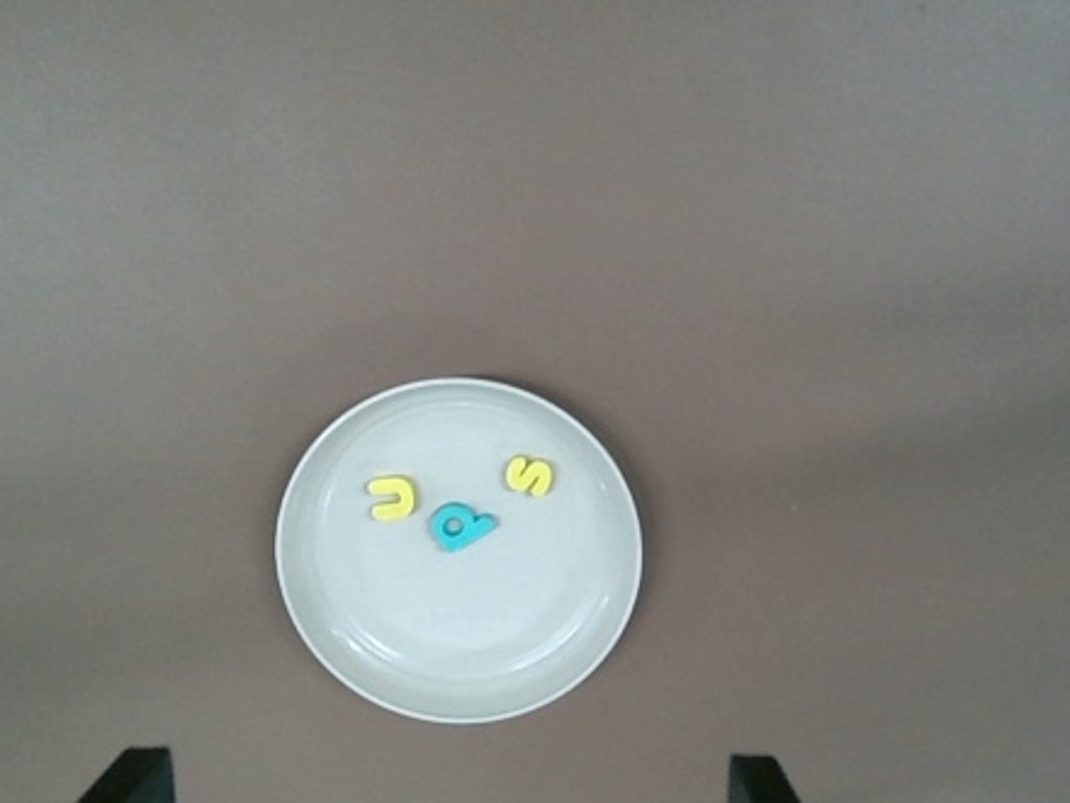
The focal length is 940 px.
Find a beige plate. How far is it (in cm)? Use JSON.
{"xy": [465, 646], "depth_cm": 54.2}
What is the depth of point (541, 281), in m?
0.496
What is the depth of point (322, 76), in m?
0.473
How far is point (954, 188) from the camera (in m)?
0.483
